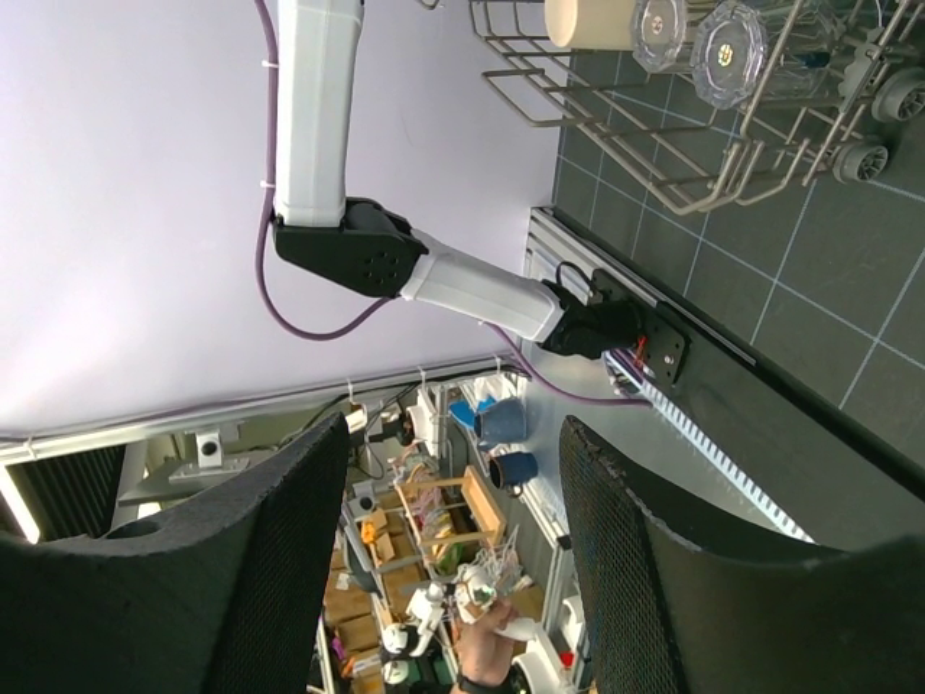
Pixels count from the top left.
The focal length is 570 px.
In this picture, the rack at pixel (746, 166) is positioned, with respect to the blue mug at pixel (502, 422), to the right.
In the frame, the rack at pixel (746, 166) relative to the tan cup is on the right.
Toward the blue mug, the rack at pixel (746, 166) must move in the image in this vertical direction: down.
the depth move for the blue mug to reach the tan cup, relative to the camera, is closer
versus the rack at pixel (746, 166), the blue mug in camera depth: farther
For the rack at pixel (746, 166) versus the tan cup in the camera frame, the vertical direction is down.
